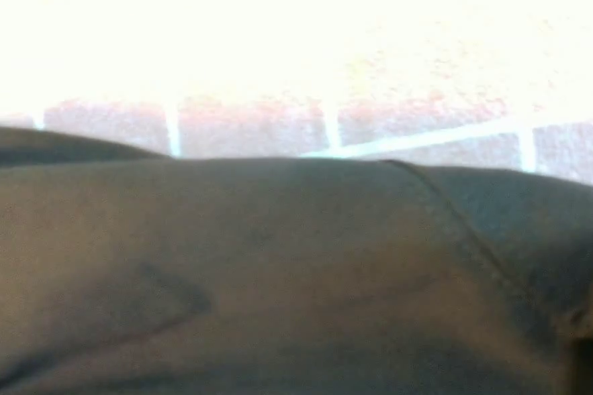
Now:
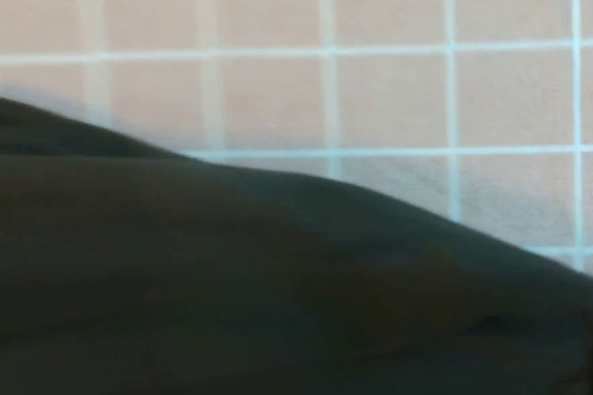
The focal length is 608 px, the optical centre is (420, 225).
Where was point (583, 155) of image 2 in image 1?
out of view
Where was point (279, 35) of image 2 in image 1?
out of view
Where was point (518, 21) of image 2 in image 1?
out of view
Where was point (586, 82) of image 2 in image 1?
out of view
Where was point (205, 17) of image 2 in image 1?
out of view
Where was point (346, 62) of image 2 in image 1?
out of view
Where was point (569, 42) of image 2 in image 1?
out of view
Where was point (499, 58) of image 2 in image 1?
out of view
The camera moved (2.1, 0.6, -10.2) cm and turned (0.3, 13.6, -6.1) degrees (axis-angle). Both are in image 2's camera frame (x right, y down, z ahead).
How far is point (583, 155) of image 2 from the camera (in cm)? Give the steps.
In image 1: out of view, so can't triangulate
Depth ≈ 22.4 cm
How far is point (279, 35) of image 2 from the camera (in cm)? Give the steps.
In image 1: out of view, so can't triangulate
Depth ≈ 22.8 cm
